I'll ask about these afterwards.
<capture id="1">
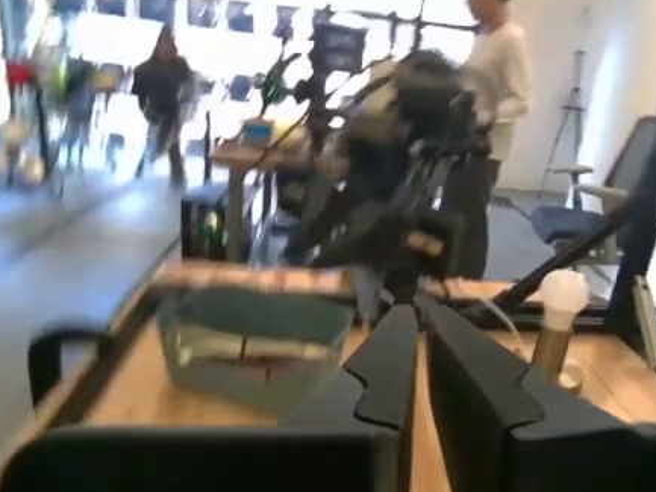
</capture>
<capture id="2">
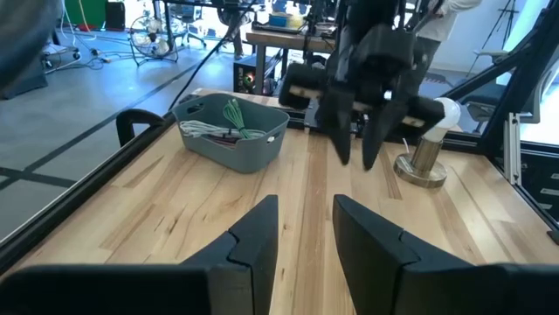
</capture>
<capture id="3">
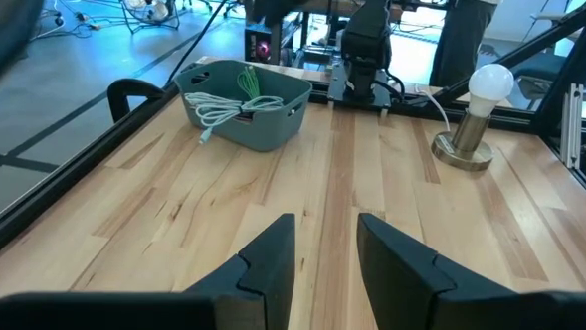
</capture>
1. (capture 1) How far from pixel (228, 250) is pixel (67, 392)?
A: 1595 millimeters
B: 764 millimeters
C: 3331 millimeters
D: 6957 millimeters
A
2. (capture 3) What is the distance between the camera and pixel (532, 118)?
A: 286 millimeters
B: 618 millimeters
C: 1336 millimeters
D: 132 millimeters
B
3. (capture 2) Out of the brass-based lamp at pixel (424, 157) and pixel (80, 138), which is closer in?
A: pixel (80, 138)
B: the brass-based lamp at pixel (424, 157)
B
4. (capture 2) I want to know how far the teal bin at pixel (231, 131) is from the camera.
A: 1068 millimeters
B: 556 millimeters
B
